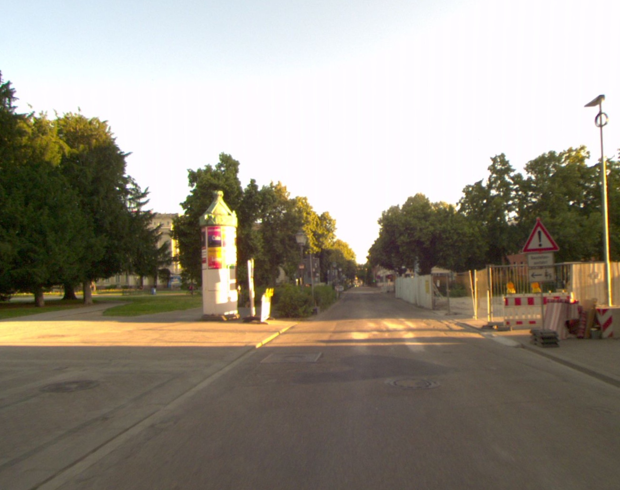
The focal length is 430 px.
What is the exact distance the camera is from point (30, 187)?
27.1 meters

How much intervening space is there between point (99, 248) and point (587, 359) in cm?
2822

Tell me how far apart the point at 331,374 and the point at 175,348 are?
5.21m

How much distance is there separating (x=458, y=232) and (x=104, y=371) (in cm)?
3813

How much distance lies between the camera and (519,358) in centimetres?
896

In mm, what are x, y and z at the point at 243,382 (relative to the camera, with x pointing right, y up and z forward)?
(-1080, -2340, 7295)

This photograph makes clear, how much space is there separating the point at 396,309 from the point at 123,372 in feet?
66.5

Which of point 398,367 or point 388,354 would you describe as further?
point 388,354

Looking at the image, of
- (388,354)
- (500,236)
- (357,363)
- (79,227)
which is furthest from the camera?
(500,236)

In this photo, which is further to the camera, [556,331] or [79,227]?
[79,227]

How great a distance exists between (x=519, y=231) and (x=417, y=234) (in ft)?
37.1

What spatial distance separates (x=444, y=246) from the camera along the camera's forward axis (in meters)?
41.0

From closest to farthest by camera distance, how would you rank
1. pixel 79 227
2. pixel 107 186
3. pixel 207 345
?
pixel 207 345
pixel 79 227
pixel 107 186

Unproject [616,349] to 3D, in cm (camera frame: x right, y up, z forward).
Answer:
(710, -240, 919)

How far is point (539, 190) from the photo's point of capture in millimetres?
44728

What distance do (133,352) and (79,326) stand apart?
762 cm

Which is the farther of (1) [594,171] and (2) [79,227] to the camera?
(1) [594,171]

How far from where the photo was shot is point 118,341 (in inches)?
494

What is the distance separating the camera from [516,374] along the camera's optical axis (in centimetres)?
744

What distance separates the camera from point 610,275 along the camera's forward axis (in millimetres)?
12403

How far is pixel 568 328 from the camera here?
35.4 feet

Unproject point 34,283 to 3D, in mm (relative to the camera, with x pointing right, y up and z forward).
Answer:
(-16320, -2453, 27587)

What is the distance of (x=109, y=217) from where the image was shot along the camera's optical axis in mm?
32476
